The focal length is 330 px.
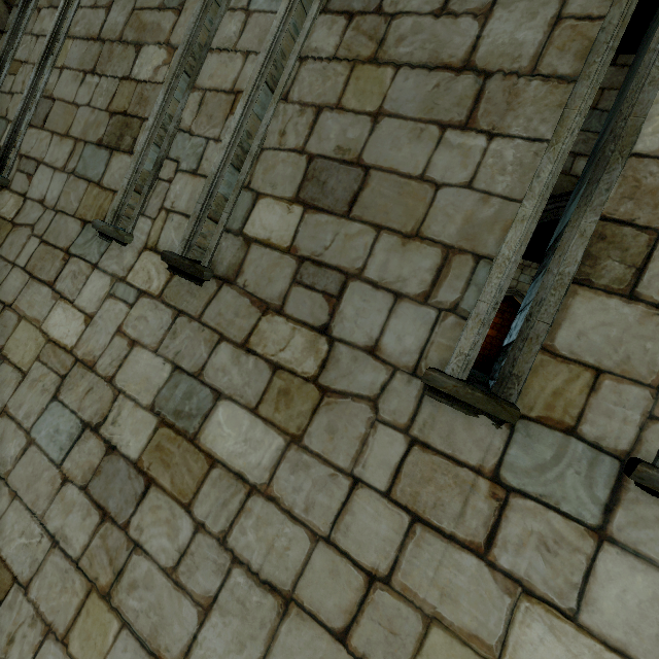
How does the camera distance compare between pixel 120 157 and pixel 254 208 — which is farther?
pixel 120 157

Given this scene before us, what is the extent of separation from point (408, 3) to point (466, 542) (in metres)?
3.30

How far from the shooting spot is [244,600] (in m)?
1.81

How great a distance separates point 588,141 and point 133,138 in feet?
20.3

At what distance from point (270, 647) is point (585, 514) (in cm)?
170

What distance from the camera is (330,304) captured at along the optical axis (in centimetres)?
215

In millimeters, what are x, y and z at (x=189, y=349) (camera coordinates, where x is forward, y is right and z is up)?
(2395, -1014, -146)

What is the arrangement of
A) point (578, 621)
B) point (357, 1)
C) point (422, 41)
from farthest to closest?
point (357, 1) > point (422, 41) > point (578, 621)

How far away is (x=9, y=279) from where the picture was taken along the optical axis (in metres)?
3.23

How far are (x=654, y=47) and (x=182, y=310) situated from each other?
3.20 metres

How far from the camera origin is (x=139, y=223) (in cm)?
289

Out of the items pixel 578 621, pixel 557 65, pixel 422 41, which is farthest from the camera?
pixel 422 41

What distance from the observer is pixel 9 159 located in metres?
3.90

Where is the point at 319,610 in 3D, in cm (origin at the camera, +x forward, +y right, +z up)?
(170, -5, -144)

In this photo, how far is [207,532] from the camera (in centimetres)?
196

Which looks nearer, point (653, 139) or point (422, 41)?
point (653, 139)

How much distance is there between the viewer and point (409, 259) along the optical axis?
78.9 inches

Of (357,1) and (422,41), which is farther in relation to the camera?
(357,1)

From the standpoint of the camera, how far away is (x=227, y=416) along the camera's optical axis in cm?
215

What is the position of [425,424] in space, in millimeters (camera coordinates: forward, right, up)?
(1815, 530, -525)

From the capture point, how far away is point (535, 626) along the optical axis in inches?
57.1

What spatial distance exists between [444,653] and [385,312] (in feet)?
5.49

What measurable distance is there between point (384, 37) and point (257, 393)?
2.57 meters
